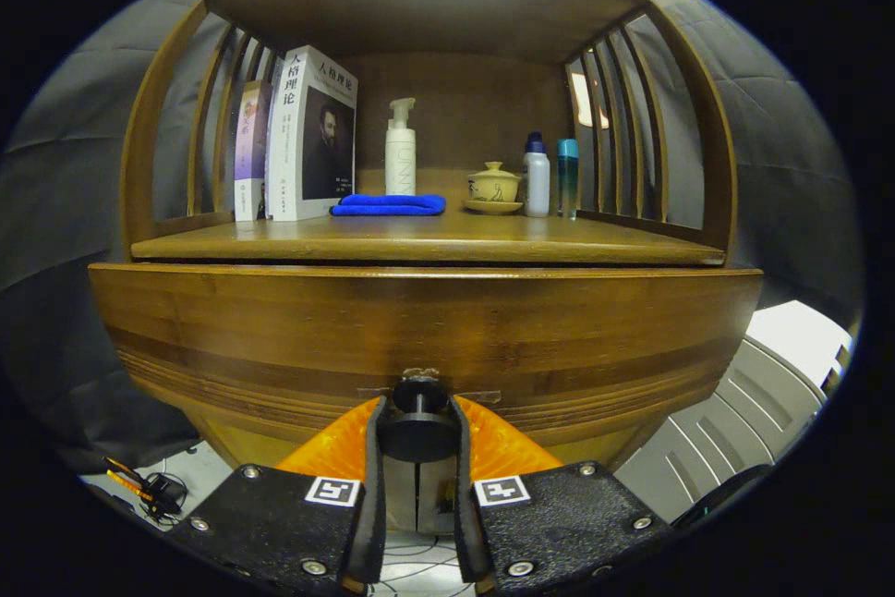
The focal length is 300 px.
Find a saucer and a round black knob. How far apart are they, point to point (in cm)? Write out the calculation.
Saucer: at (493, 209), depth ≈ 38.0 cm
Round black knob: at (419, 431), depth ≈ 11.1 cm
Gap across the image ≈ 20.1 cm
Depth gap = 38.0 - 11.1 = 26.9 cm
Distance = √(gap across the image² + depth gap²) = √(20.1² + 26.9²) = 33.6 cm
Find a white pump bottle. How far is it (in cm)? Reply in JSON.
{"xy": [401, 149], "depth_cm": 37.7}
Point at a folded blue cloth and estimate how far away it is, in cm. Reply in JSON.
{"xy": [389, 205], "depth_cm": 35.7}
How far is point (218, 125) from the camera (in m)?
0.276
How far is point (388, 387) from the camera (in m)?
0.156
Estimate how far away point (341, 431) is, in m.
0.107
